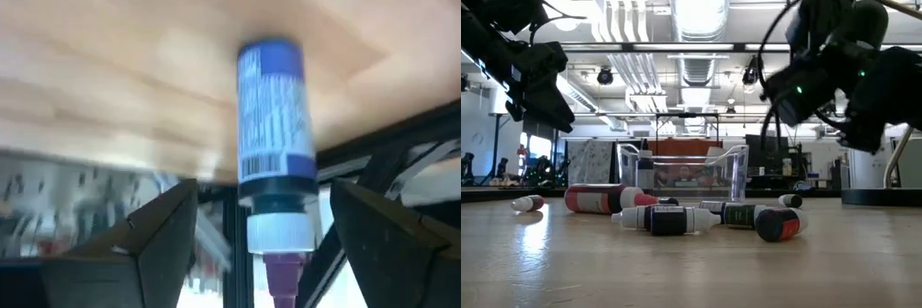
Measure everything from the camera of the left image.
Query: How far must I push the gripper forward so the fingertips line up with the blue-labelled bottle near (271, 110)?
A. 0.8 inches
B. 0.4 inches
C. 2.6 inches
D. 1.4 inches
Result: D.
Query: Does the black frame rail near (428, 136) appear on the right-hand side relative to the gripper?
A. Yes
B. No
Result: A.
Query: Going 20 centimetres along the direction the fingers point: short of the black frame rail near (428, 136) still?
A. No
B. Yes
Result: A.
